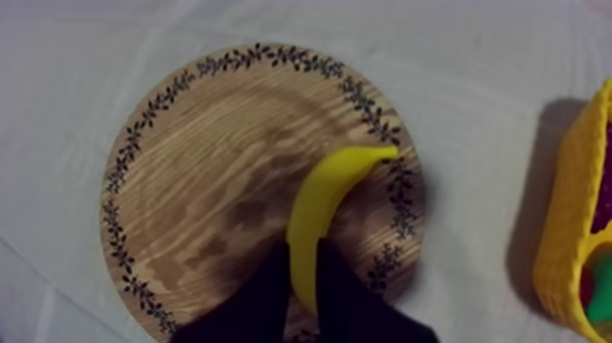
Question: Depth-wise, pixel (82,94) or pixel (466,164): which comes first? Use a full sentence.
Answer: The nearer to the camera, of pixel (82,94) and pixel (466,164), is pixel (466,164).

Question: Does pixel (107,174) appear closer to the camera than pixel (456,306) in this picture?
Answer: no

Question: the depth at pixel (585,184) (centimetres)? A rough figure will do. Use a full sentence.
Answer: The estimated depth of pixel (585,184) from the camera is 19 centimetres.

Question: Please verify whether the lens is less than 54 centimetres from pixel (491,300).
Answer: yes

